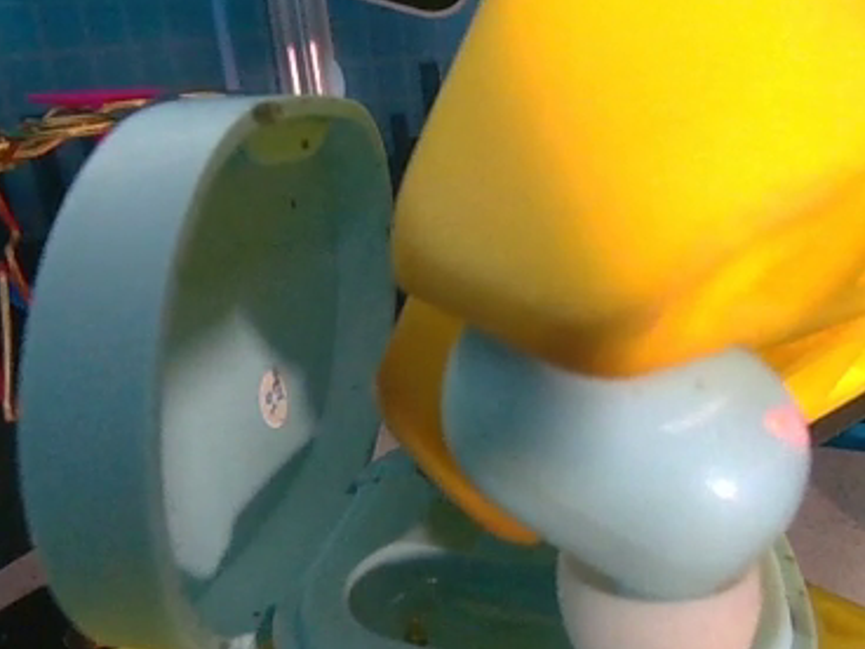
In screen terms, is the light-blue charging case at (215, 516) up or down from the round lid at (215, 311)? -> down
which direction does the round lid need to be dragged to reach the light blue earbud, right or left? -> right
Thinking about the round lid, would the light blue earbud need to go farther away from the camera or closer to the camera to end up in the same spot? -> farther
